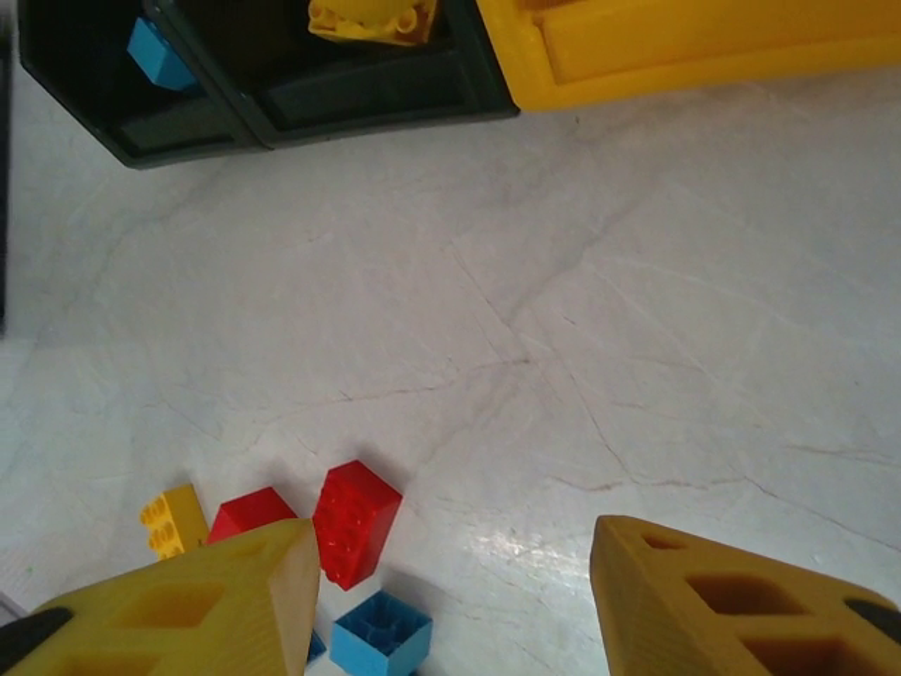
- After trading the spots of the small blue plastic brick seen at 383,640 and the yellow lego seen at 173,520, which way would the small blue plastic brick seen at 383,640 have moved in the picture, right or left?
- Left.
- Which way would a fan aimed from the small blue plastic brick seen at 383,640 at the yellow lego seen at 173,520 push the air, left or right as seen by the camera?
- Left.
